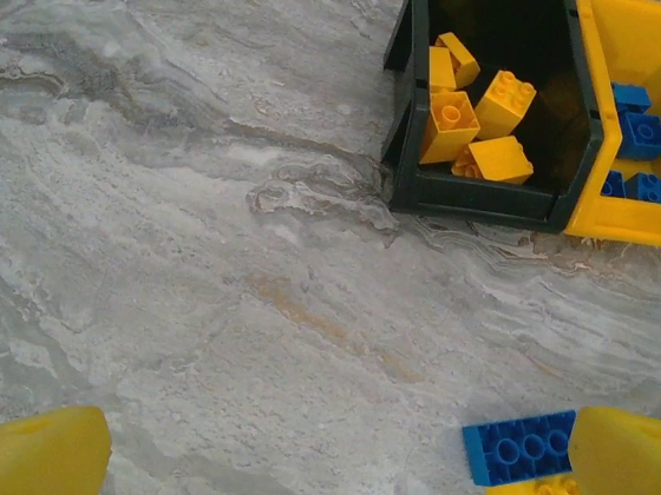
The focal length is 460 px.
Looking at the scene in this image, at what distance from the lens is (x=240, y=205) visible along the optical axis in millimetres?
309

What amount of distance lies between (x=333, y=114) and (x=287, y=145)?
4.6cm

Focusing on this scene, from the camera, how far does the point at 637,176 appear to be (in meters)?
0.348

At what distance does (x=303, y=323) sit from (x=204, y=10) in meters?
0.267

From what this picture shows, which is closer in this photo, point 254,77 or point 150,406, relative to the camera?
point 150,406

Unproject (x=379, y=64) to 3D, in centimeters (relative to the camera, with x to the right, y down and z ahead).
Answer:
(4.0, -15.0, 38.0)

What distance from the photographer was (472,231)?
330 millimetres

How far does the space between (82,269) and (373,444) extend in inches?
7.88

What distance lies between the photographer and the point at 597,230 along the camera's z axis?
12.03 inches

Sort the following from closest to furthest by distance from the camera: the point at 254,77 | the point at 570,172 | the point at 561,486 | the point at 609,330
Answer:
the point at 561,486, the point at 570,172, the point at 609,330, the point at 254,77

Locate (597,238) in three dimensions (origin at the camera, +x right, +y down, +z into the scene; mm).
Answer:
(201, -7, 345)

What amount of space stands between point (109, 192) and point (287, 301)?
0.134 m

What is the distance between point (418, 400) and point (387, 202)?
135 mm

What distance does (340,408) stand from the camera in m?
0.266

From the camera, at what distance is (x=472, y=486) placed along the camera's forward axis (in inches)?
10.26

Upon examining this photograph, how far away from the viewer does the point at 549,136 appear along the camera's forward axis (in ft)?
1.055

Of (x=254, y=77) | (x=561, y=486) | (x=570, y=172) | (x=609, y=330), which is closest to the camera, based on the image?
(x=561, y=486)

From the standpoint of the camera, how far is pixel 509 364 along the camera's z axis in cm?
29.4

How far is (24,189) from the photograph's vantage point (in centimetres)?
28.9

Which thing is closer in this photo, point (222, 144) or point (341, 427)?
point (341, 427)

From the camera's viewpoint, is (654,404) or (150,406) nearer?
(150,406)

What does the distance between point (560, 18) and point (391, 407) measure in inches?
11.48

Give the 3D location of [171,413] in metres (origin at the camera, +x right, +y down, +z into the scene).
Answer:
(-0.087, 0.091, 0.251)
